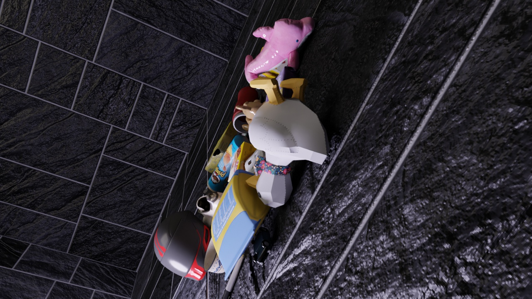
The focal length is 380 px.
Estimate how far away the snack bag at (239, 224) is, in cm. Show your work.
Opposite edges: (241, 169), (225, 279)
Actual span parallel to the image plane ≈ 25.2 cm
Apparent span = √((241 - 225)² + (279 - 169)²) = 111 px
Distance from the camera = focal length · actual span / apparent span = 380 · 25.2 / 111 = 86.3 cm
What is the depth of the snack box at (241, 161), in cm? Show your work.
Opposite edges: (250, 143), (228, 181)
Actual span parallel to the image plane ≈ 12.9 cm
Apparent span = √((250 - 228)² + (181 - 143)²) = 44 px
Distance from the camera = focal length · actual span / apparent span = 380 · 12.9 / 44 = 111.4 cm
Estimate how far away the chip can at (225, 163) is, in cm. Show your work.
Opposite edges: (240, 134), (212, 191)
Actual span parallel to the image plane ≈ 21.1 cm
Apparent span = √((240 - 212)² + (191 - 134)²) = 64 px
Distance from the camera = focal length · actual span / apparent span = 380 · 21.1 / 64 = 125.3 cm
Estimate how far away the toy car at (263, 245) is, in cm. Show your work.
Opposite edges: (268, 230), (253, 261)
Actual span parallel to the image plane ≈ 7.0 cm
Apparent span = √((268 - 253)² + (261 - 230)²) = 34 px
Distance from the camera = focal length · actual span / apparent span = 380 · 7.0 / 34 = 78.2 cm
